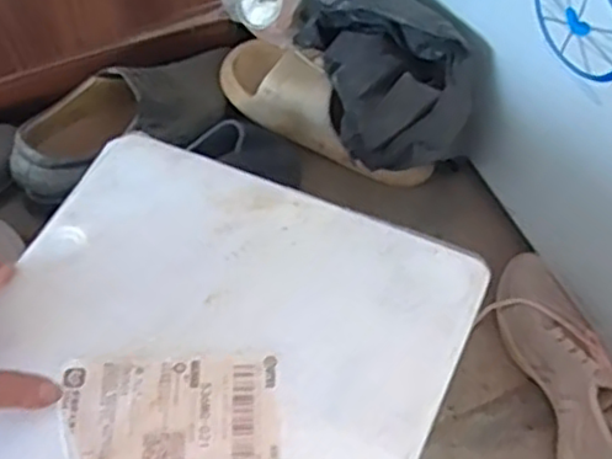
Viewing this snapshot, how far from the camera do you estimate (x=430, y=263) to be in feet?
1.643

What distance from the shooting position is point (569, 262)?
2.392 ft

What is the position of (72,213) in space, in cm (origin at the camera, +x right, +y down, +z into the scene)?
(-15.8, -1.1, 52.6)

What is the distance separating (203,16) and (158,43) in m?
0.055

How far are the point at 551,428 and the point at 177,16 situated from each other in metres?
0.531

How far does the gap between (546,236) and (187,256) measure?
392mm

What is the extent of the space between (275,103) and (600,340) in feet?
1.243

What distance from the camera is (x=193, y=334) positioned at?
18.58 inches

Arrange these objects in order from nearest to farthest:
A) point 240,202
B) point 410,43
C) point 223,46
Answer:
point 240,202 < point 410,43 < point 223,46

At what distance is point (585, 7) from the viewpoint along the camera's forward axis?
0.576 meters

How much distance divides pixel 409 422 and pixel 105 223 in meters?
0.239

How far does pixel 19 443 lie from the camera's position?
0.433m

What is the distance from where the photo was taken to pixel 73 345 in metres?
0.467

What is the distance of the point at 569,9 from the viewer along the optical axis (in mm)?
591

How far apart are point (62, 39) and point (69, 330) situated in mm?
367

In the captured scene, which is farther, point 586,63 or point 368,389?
point 586,63

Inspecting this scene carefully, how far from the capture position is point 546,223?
753 millimetres

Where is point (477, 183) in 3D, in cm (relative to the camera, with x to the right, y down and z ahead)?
(17.9, -4.7, 82.1)

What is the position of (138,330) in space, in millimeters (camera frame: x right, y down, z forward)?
(-102, 61, 474)

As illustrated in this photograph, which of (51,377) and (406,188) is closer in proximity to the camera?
(51,377)

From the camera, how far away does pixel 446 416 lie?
27.31 inches

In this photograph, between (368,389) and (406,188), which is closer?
(368,389)

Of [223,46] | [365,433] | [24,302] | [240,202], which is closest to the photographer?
[365,433]
